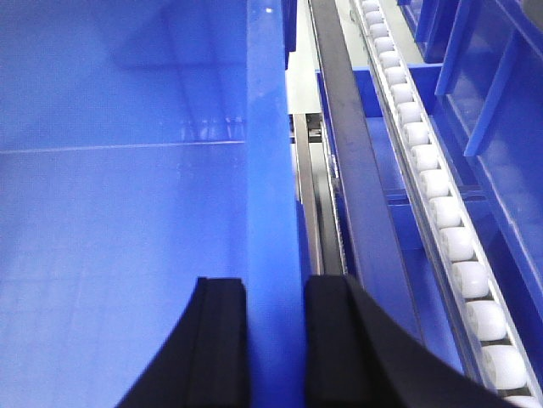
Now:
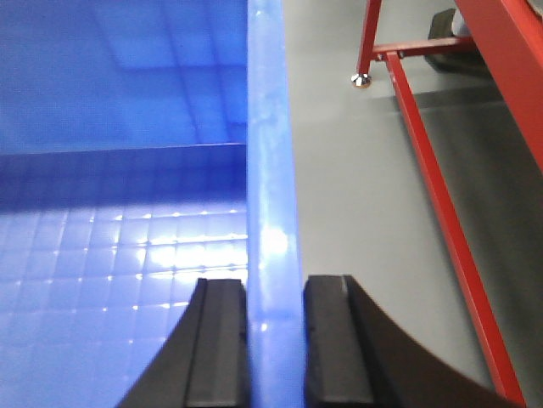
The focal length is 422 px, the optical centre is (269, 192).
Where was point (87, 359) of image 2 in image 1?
[81, 363]
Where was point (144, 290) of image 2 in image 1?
[140, 292]
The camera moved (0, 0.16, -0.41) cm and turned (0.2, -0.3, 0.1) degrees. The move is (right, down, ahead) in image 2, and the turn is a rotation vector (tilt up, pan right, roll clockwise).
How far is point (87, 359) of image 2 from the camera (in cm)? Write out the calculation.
Same point in image 1: (81, 363)
Lens distortion: small
With the camera's turn undone = (81, 363) rotated by (-0.2, 0.3, -0.1) degrees = (84, 365)
Disparity in y = 365 - 359 = 6 px, too small to triangulate
Depth ~ 26.0 cm
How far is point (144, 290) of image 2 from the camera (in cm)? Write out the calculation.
Same point in image 1: (140, 292)
Lens distortion: small
With the camera's turn undone = (140, 292) rotated by (-0.2, 0.3, -0.1) degrees = (142, 294)
Disparity in y = 294 - 290 = 4 px, too small to triangulate
Depth ~ 27.2 cm
